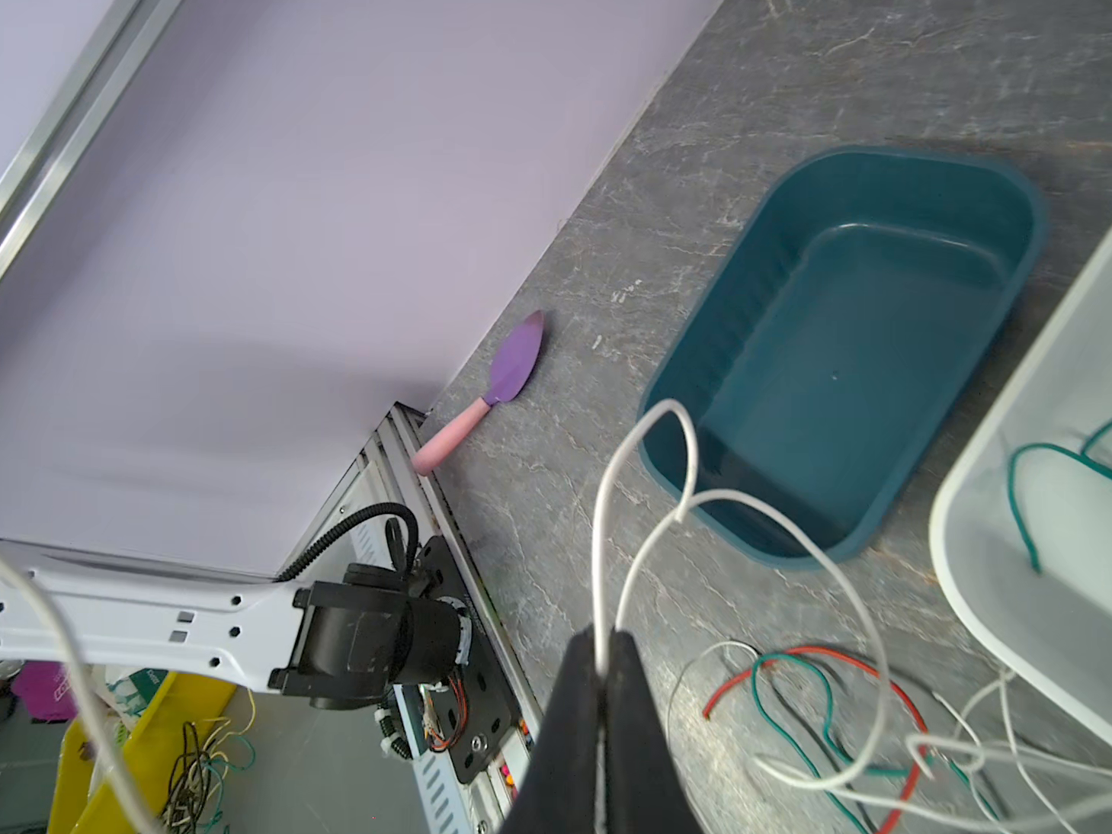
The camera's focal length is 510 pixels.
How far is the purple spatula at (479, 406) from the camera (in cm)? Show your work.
Physical size: about 19.5 cm
Edge pixels: (428, 472), (544, 325)
Size in pixels = sqrt((544 - 428)^2 + (472 - 325)^2) = 187 px
Depth = focal length * physical size / size in pixels = 510 * 19.5 / 187 = 53.2 cm
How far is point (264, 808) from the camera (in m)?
0.535
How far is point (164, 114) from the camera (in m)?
0.441
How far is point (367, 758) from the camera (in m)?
0.477
